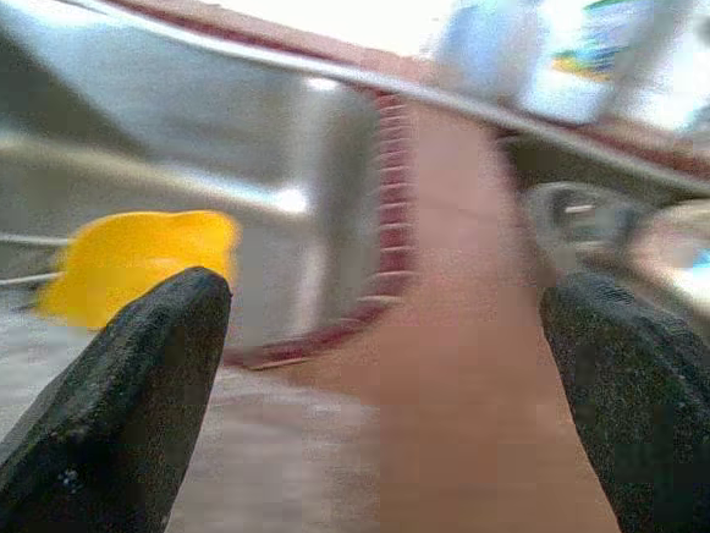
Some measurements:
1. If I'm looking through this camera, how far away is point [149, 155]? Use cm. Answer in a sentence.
From the viewpoint of this photo, point [149, 155] is 44.1 centimetres away.
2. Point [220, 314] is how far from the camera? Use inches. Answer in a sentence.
From where the picture was taken, point [220, 314] is about 3.8 inches away.
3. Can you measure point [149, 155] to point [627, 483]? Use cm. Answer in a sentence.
Point [149, 155] and point [627, 483] are 45.1 centimetres apart.
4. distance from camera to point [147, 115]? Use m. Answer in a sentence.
Measured from the camera, point [147, 115] is 0.423 metres away.
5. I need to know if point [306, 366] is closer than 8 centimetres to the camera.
no
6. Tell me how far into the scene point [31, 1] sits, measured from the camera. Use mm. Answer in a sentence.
Point [31, 1] lies at roughly 377 millimetres from the camera.
